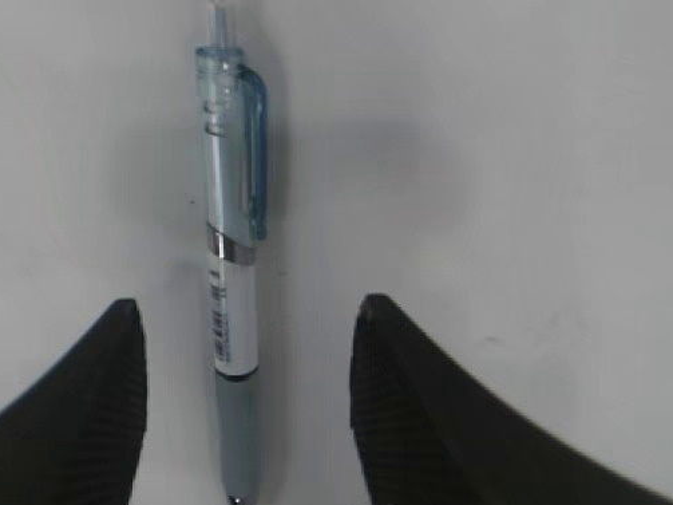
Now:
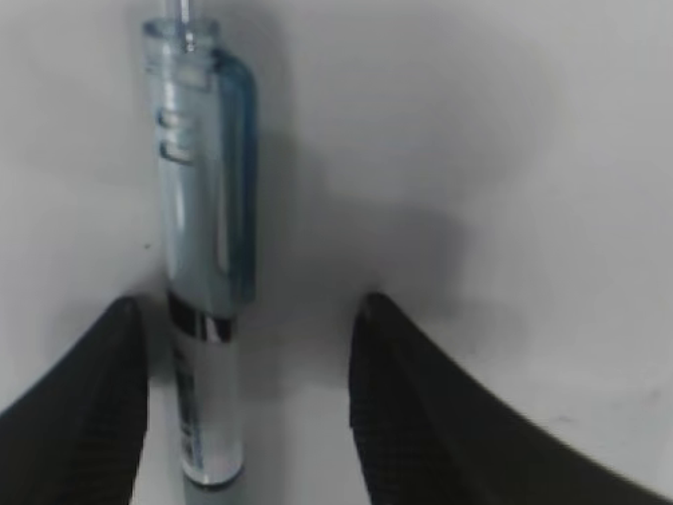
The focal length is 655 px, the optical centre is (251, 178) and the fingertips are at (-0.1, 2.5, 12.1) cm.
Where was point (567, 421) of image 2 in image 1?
[495, 340]
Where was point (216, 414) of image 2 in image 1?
[240, 320]
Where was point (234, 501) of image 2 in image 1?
[252, 389]
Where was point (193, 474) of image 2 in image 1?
[222, 368]
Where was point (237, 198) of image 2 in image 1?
[254, 163]
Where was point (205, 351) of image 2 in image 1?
[232, 270]
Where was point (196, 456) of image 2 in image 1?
[225, 352]
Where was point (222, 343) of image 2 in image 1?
[244, 265]
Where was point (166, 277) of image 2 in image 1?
[206, 216]
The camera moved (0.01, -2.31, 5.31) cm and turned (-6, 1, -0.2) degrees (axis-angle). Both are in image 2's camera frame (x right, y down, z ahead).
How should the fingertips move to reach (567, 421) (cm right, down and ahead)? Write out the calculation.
Same point in image 1: (495, 340)
Lens distortion: small
With the camera's turn undone = (495, 340) rotated by (6, -1, 0.2) degrees = (477, 269)
Shift in y = 269 − 421 = -152 px
Pixels from centre = 269 − 178 = 91 px
Depth = (focal length × move down − pixels from centre × move ahead) / shift = (655 × (-2.31) − 91 × 5.31) / (-152) = (-1513.05 − 483.21) / (-152) = -1996.26 / (-152) = 13.1 cm
Right of the camera = (x − centre x) × depth / focal length = (567 − 251) × 13.1 / 655 = 6.3 cm
Down from the camera = (y − centre y) × depth / focal length = (421 − 178) × 13.1 / 655 = 4.9 cm
From the fingertips = (right, down, depth) − fingertips = (6.3, 4.9, 13.1) − (-0.1, 2.5, 12.1) = (6.4, 2.4, 1.0) cm
Would closing now pinch that exact spot? no
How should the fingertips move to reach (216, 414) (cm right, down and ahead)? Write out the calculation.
Same point in image 1: (240, 320)
Lens distortion: small
With the camera's turn undone = (240, 320) rotated by (6, -1, 0.2) degrees = (228, 250)
Shift in y = 250 − 414 = -164 px
Pixels from centre = 250 − 178 = 72 px
Depth = (focal length × move down − pixels from centre × move ahead) / shift = (655 × (-2.31) − 72 × 5.31) / (-164) = (-1513.05 − 382.32) / (-164) = -1895.37 / (-164) = 11.6 cm
Right of the camera = (x − centre x) × depth / focal length = (216 − 251) × 11.6 / 655 = -0.6 cm
Down from the camera = (y − centre y) × depth / focal length = (414 − 178) × 11.6 / 655 = 4.2 cm
From the fingertips = (right, down, depth) − fingertips = (-0.6, 4.2, 11.6) − (-0.1, 2.5, 12.1) = (-0.5, 1.7, -0.5) cm
Would closing now pinch that exact spot? maybe
